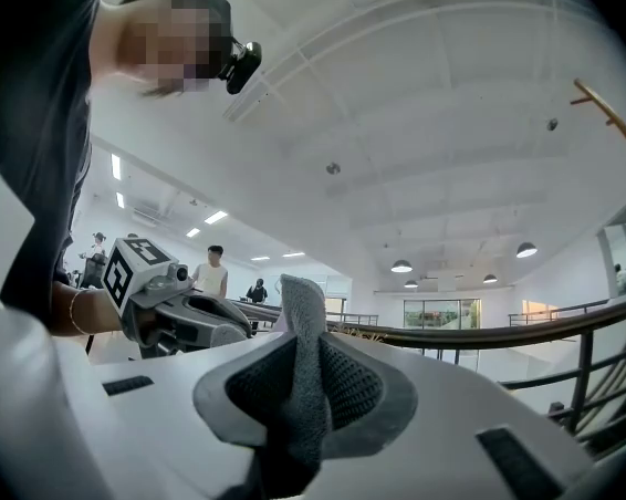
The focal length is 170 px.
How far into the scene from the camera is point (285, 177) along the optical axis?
2981 millimetres

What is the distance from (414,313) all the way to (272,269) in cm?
628.8

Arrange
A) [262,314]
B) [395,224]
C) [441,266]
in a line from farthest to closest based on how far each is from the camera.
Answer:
1. [441,266]
2. [395,224]
3. [262,314]

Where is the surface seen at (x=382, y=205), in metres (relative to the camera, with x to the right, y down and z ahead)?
(1.756, -1.142, 4.023)

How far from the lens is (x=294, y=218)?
3240 millimetres

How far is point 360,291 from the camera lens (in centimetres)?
612.0

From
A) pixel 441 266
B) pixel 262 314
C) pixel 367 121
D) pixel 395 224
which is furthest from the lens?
pixel 441 266

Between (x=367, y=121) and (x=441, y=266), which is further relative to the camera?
(x=441, y=266)

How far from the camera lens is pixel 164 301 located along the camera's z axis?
0.489 feet

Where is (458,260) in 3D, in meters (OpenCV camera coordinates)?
(5.770, 0.396, 5.454)

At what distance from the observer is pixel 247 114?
1899 millimetres

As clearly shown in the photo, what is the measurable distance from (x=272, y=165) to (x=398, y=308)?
690.2 centimetres

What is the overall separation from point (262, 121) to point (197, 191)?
150.4 centimetres

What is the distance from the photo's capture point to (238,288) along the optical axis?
21.341ft

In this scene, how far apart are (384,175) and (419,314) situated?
588.7cm

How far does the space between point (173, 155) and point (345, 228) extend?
4313 mm

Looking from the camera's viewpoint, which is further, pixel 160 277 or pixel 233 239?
pixel 233 239

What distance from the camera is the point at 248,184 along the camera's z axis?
7.784 feet

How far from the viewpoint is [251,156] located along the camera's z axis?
235.6 cm

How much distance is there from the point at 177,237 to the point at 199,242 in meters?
0.97

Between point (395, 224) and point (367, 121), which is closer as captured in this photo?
point (367, 121)

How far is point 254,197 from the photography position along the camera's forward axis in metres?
2.49

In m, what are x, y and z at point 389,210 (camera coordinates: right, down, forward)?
(2.030, -1.042, 4.159)
